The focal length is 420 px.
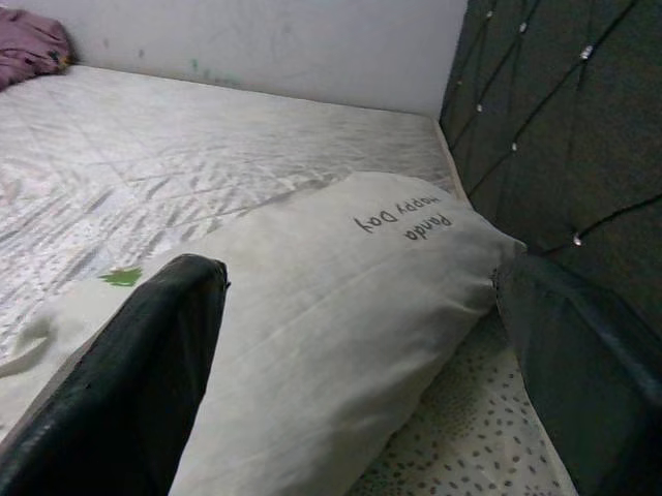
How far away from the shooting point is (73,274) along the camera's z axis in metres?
0.602

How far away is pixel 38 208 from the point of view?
2.381ft

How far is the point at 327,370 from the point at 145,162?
0.747 metres

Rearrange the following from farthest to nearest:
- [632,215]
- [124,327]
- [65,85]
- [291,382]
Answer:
[65,85]
[632,215]
[291,382]
[124,327]

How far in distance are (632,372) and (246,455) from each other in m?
0.285

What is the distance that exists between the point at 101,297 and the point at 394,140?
957 millimetres

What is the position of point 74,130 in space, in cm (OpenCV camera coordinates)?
(-62.3, -27.5, 99.2)

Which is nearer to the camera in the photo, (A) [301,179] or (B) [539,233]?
(B) [539,233]

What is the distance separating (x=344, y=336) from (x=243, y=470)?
0.447 feet

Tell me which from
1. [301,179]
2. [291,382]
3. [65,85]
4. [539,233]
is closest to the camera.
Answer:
[291,382]

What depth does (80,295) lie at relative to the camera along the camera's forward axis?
1.348ft

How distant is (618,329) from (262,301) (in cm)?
33.5

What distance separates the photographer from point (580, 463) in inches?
2.85

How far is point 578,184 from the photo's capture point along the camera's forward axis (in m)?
0.517

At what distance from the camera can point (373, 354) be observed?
0.382 meters

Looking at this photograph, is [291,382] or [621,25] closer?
[291,382]

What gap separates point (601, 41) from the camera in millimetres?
520

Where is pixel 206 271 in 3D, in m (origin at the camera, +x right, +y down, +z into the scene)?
(-0.027, 0.005, 0.088)

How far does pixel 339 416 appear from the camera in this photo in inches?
13.07

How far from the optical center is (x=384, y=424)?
1.209 feet

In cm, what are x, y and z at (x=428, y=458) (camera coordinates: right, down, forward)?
(9.8, 22.5, 44.5)

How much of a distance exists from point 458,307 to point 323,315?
0.179 metres

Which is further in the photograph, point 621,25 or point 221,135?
point 221,135
